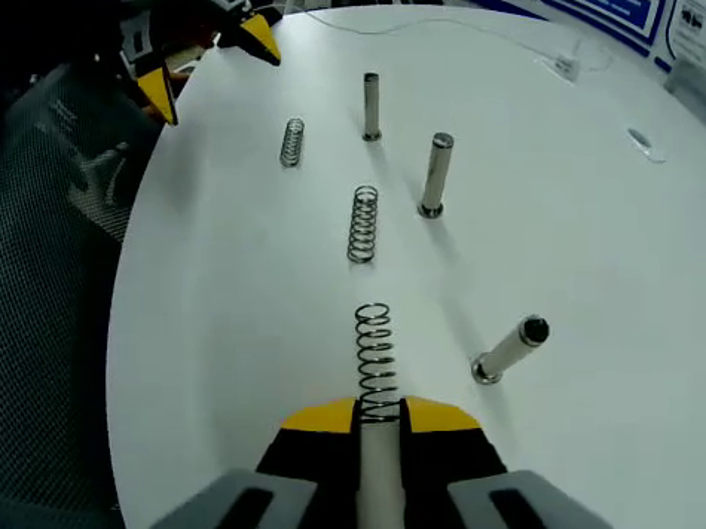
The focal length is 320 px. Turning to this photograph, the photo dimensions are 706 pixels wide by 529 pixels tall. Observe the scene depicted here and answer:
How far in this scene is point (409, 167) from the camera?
22.7 centimetres

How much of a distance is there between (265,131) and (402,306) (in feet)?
0.69

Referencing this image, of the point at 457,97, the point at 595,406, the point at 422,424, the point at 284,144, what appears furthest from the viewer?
the point at 457,97

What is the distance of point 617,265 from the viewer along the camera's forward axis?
168 mm

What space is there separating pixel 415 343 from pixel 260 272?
3.87 inches

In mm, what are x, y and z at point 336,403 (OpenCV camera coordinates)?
(-7, 50, 105)

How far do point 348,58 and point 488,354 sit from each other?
1.330 feet

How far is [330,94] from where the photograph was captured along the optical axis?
302 mm

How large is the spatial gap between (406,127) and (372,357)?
203 millimetres

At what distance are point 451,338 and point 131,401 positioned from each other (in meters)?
0.19

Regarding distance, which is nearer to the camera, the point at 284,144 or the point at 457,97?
the point at 284,144

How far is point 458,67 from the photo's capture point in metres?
0.34

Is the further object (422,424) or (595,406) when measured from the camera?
(595,406)

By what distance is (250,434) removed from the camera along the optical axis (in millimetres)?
133

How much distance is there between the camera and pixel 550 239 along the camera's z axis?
184 millimetres

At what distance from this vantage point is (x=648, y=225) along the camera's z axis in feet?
0.61

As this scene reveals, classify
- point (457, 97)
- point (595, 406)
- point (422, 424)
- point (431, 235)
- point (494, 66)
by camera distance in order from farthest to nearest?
point (494, 66), point (457, 97), point (431, 235), point (595, 406), point (422, 424)

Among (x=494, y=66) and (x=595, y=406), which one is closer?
(x=595, y=406)

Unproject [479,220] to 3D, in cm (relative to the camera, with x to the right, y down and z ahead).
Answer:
(8.3, -2.9, 19.5)

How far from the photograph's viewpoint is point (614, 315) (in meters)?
0.15

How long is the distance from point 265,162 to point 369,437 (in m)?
0.21

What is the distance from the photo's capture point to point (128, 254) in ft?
0.66

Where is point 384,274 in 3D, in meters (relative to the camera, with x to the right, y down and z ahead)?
(0.018, 0.006, 0.178)
